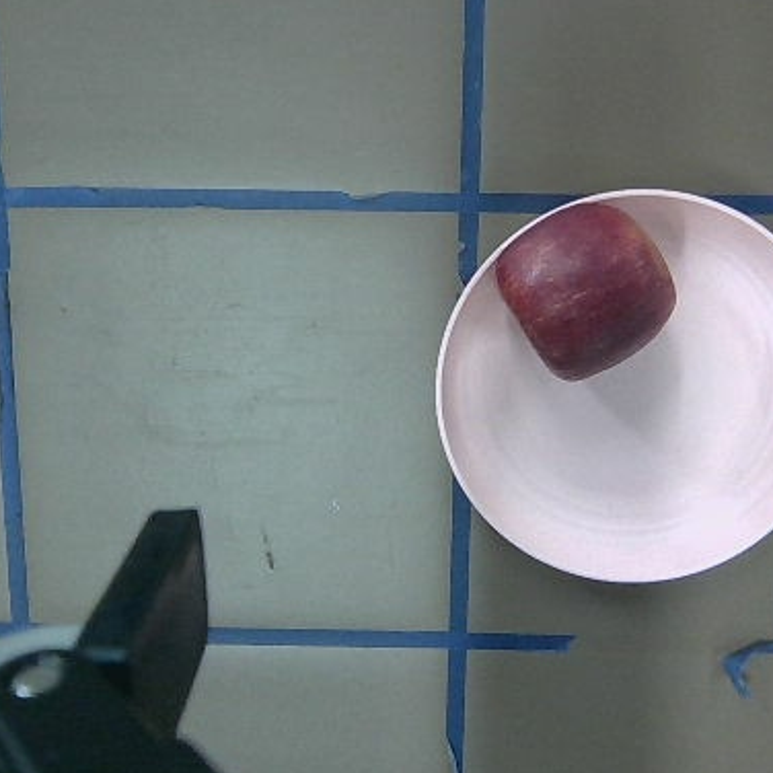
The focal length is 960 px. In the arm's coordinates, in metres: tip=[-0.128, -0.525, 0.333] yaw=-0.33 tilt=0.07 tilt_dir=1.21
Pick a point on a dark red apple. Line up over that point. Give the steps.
Dark red apple: at (584, 284)
Spot straight below the gripper: (459, 292)
Error right in the picture ~ 0.052 m
Error up in the picture ~ 0.009 m
Picture right, in the arm's axes = (cos(yaw), sin(yaw)) = (cos(-0.33), sin(-0.33)) = (0.946, -0.324)
Picture up, in the arm's axes = (-sin(yaw), cos(yaw)) = (0.324, 0.946)
Move = error right * picture right + error up * picture up = 0.052 * (0.946, -0.324) + 0.009 * (0.324, 0.946) = (0.052, -0.008) m
New position = tip + move = (-0.128, -0.525) + (0.052, -0.008) = (-0.076, -0.533) m
Length of the move = sqrt(0.052**2 + (-0.008)**2) = 0.053 m
Lined up before moving (within 0.02 m)? 0.053 >= 0.02, so no
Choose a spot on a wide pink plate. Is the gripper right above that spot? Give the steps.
Wide pink plate: at (648, 469)
Spot straight below the gripper: (459, 292)
Error right in the picture ~ 0.098 m
Error up in the picture ~ -0.098 m
Picture right, in the arm's axes = (cos(yaw), sin(yaw)) = (cos(-0.33), sin(-0.33)) = (0.946, -0.324)
Picture up, in the arm's axes = (-sin(yaw), cos(yaw)) = (0.324, 0.946)
Move = error right * picture right + error up * picture up = 0.098 * (0.946, -0.324) + (-0.098) * (0.324, 0.946) = (0.061, -0.124) m
New position = tip + move = (-0.128, -0.525) + (0.061, -0.124) = (-0.067, -0.649) m
Length of the move = sqrt(0.061**2 + (-0.124)**2) = 0.138 m
Lined up (within 0.02 m)? 0.138 >= 0.02, so no
